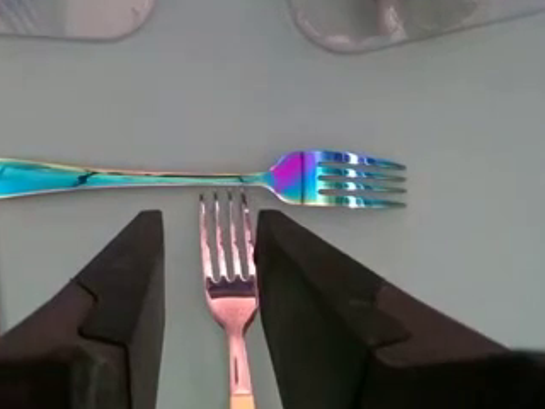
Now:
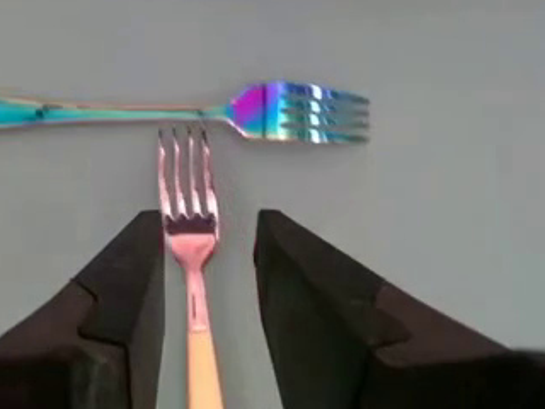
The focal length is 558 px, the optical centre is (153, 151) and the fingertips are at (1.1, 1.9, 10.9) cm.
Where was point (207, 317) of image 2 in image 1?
[249, 380]
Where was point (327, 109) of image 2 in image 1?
[364, 176]
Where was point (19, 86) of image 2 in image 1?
[65, 153]
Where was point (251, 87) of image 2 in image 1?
[289, 155]
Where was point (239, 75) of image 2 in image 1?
[277, 143]
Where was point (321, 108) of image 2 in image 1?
[357, 174]
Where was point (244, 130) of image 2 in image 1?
[283, 196]
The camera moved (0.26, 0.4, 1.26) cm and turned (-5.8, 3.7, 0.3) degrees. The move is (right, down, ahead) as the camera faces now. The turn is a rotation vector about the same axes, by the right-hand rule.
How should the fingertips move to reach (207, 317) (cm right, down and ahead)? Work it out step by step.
In image 1: (249, 380)
Lens distortion: small
With the camera's turn undone = (249, 380) rotated by (5.8, -3.7, -0.3) degrees = (211, 314)
Parallax in x = 211 − 207 = 4 px, too small to triangulate
Depth by eye ≈ 25.0 cm
Right of the camera = (x − centre x) × depth ÷ focal length = (207 − 153) × 25.0 ÷ 558 = 2.4 cm
Down from the camera = (y − centre y) × depth ÷ focal length = (317 − 151) × 25.0 ÷ 558 = 7.4 cm
From the fingertips = (right, down, depth) − fingertips = (2.4, 7.4, 25.0) − (1.1, 1.9, 10.9) = (1.3, 5.5, 14.1) cm
Between the fingers? no
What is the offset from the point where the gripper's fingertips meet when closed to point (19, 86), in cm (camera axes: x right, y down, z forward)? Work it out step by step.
In image 1: (65, 153)
Lens distortion: small
With the camera's turn undone = (65, 153) rotated by (5.8, -3.7, -0.3) degrees = (27, 97)
Parallax in y = 97 − 86 = 11 px
Pixels from centre = 97 − 151 = -54 px
Depth = (focal length × move down − pixels from centre × move ahead) ÷ parallax = (558 × 0.4 − (-54) × 1.26) ÷ 11 = (223.2 − (-68.04)) ÷ 11 = 291.24 ÷ 11 = 26.5 cm
Right of the camera = (x − centre x) × depth ÷ focal length = (19 − 153) × 26.5 ÷ 558 = -6.4 cm
Down from the camera = (y − centre y) × depth ÷ focal length = (86 − 151) × 26.5 ÷ 558 = -3.1 cm
From the fingertips = (right, down, depth) − fingertips = (-6.4, -3.1, 26.5) − (1.1, 1.9, 10.9) = (-7.5, -5.0, 15.6) cm
Between the fingers? no
